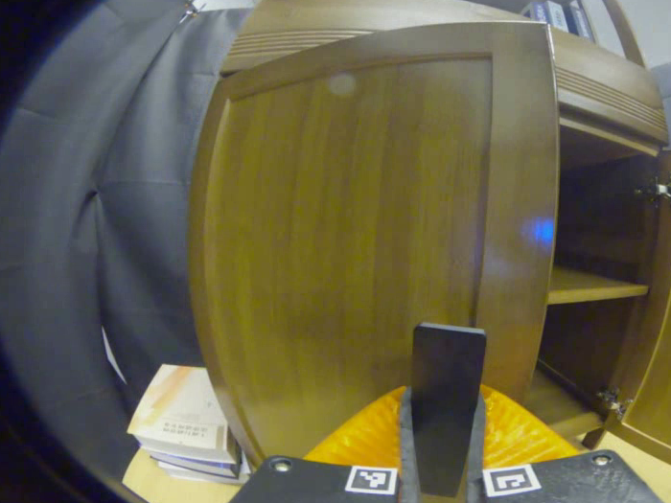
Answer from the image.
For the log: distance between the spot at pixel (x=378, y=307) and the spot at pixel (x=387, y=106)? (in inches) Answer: 5.0
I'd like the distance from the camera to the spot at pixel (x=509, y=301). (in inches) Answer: 5.2
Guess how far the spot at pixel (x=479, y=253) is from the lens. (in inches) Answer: 5.5
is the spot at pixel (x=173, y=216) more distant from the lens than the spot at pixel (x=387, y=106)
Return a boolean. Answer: true
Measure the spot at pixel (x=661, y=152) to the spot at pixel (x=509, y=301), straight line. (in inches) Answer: 15.8
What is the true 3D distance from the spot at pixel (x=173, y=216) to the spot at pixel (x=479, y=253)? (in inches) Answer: 33.3
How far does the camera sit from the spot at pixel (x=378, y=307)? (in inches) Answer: 6.6
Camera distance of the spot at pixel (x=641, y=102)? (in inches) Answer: 8.2
